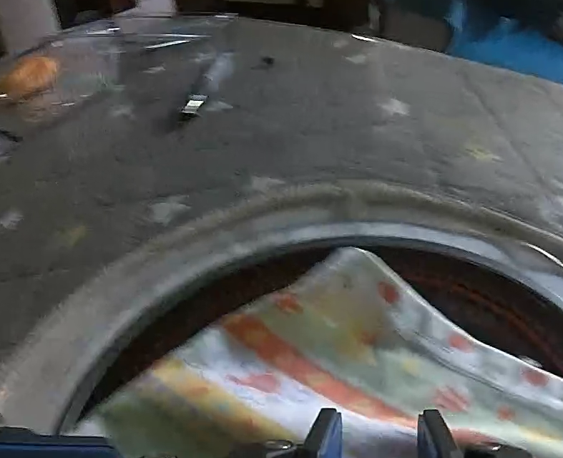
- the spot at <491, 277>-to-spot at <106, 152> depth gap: 0.162 m
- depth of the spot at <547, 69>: 1.159 m
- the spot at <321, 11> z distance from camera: 2.585 m
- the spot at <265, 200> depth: 0.301 m
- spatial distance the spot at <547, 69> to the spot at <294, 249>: 1.174 m
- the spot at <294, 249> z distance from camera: 0.265 m
